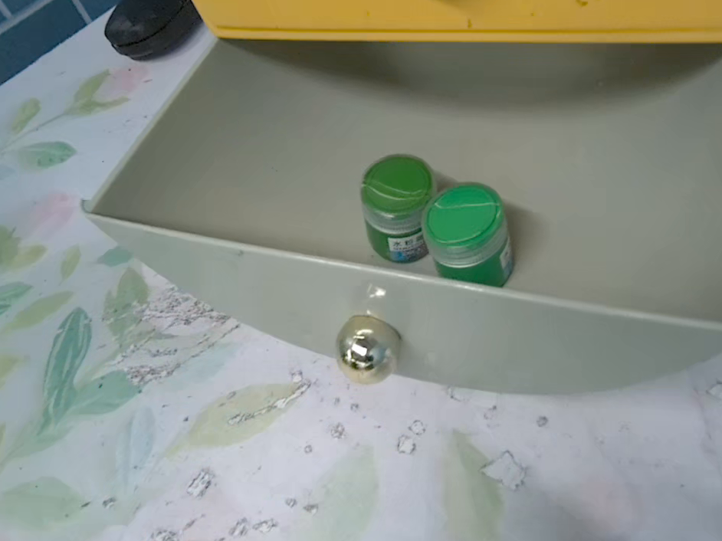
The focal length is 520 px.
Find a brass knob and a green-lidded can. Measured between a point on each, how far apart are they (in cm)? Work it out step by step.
Brass knob: at (367, 342), depth ≈ 17.5 cm
Green-lidded can: at (464, 227), depth ≈ 20.5 cm
Gap across the image ≈ 5.5 cm
Depth gap = 20.5 − 17.5 = 3.0 cm
Total distance = √(gap across the image² + depth gap²) = √(5.5² + 3.0²) = 6.3 cm
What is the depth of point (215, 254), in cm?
17.8
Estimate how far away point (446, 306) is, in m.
0.16
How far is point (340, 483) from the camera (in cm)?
21.8
